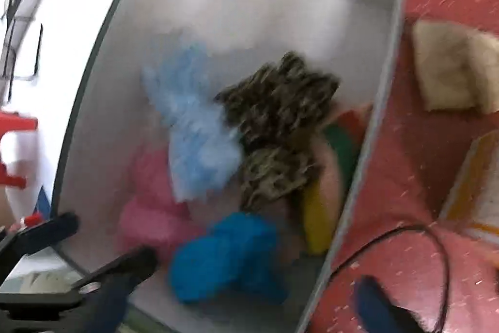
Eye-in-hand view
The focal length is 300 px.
What's the camera depth reading for the blue cloth? A rough figure will do. Tell me briefly.
Answer: Depth: 174 mm.
Looking at the picture, what's the actual width of the blue cloth? A rough figure will do. Tell me briefly.
Answer: 45 mm or so.
How far would I have to move to get from the blue cloth seen at (227,260) to the white box seen at (270,16) in a straight line? A rough figure will do. Answer in a sentence.
Answer: They're about 199 mm apart.
What's the camera depth reading for the white box? A rough figure will do. Tell me briefly.
Answer: Around 221 mm.
